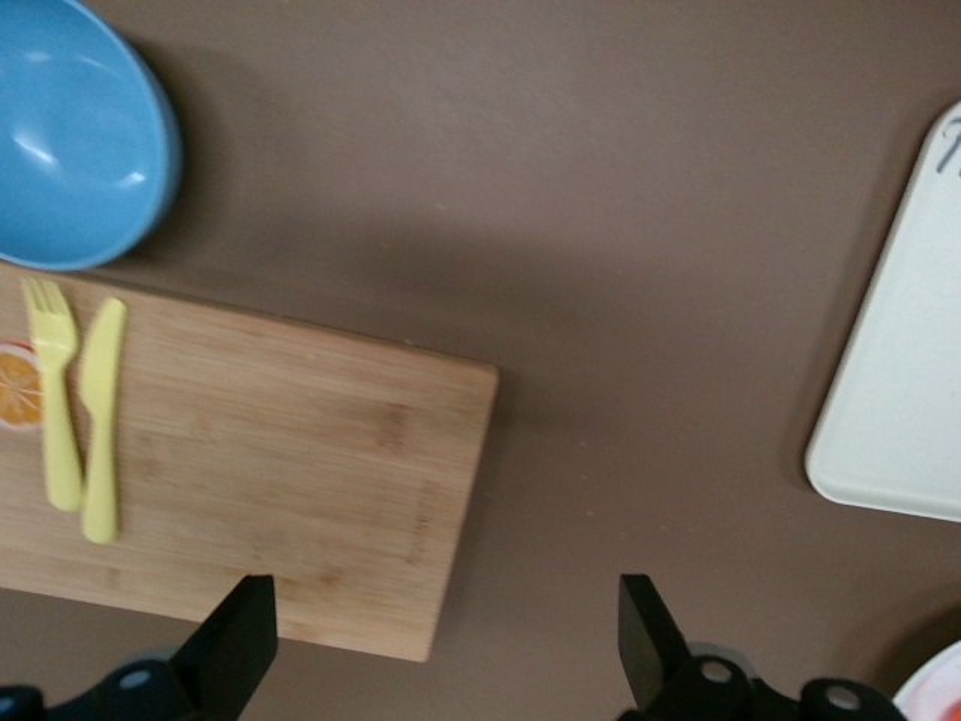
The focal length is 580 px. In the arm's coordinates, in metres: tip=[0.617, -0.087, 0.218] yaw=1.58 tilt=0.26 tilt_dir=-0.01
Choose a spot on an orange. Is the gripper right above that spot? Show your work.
Orange: at (18, 359)
Where the gripper would land: (469, 345)
Gap right in the picture ≈ -0.278 m
Gap up in the picture ≈ 0.004 m
Picture right, in the arm's axes = (cos(yaw), sin(yaw)) = (cos(1.58), sin(1.58)) = (-0.009, 1.000)
Picture up, in the arm's axes = (-sin(yaw), cos(yaw)) = (-1.000, -0.009)
Move = gap right * picture right + gap up * picture up = -0.278 * (-0.009, 1.000) + 0.004 * (-1.000, -0.009) = (-0.001, -0.278) m
Goal = tip + move = (0.617, -0.087) + (-0.001, -0.278) = (0.616, -0.365) m
Length of the move = sqrt((-0.001)^2 + (-0.278)^2) = 0.278 m
Lined up (within 0.02 m)? 0.278 >= 0.02, so no
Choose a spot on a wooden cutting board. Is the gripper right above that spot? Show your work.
Wooden cutting board: at (305, 454)
Where the gripper would land: (469, 345)
Gap right in the picture ≈ -0.109 m
Gap up in the picture ≈ -0.067 m
Picture right, in the arm's axes = (cos(yaw), sin(yaw)) = (cos(1.58), sin(1.58)) = (-0.009, 1.000)
Picture up, in the arm's axes = (-sin(yaw), cos(yaw)) = (-1.000, -0.009)
Move = gap right * picture right + gap up * picture up = -0.109 * (-0.009, 1.000) + (-0.067) * (-1.000, -0.009) = (0.068, -0.108) m
Goal = tip + move = (0.617, -0.087) + (0.068, -0.108) = (0.685, -0.195) m
Length of the move = sqrt(0.068^2 + (-0.108)^2) = 0.128 m
Lined up (within 0.02 m)? 0.128 >= 0.02, so no
